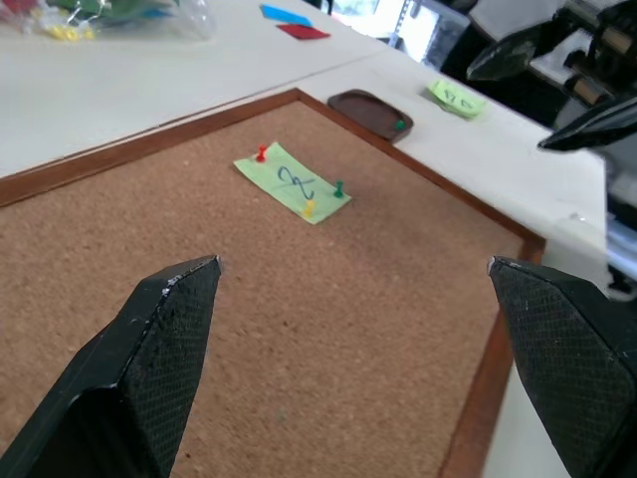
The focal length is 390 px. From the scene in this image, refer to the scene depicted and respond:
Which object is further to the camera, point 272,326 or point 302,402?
point 272,326

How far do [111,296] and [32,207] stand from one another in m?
0.074

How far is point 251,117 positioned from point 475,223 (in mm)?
221

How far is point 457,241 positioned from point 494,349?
0.101 m

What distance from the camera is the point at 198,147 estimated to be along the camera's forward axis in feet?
0.973

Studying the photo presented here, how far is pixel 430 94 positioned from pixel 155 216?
1.598 ft

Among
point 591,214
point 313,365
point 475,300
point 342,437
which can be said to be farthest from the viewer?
point 591,214

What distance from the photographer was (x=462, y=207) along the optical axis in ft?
1.162

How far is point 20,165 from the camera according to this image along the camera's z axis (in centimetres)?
22.6

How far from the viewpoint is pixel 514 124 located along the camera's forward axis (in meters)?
0.605

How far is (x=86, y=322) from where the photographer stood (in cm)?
17.8

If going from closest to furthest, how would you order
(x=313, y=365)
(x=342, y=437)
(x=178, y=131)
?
1. (x=342, y=437)
2. (x=313, y=365)
3. (x=178, y=131)

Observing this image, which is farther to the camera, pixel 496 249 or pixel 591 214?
pixel 591 214

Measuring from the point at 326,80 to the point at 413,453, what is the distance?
44.3 centimetres

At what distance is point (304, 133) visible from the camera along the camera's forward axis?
36.4 cm

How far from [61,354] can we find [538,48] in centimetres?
32.8

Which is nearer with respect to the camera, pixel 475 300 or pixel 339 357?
pixel 339 357

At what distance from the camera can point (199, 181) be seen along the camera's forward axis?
0.269 metres

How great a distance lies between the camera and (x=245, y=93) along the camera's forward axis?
39.9 cm

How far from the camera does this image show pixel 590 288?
74 millimetres

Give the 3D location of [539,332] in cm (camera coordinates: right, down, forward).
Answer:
(4.6, 1.9, 8.0)

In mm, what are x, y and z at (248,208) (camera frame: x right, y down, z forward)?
(-47, -21, 265)

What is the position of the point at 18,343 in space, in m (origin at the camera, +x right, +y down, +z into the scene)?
(-0.125, 0.043, 0.162)
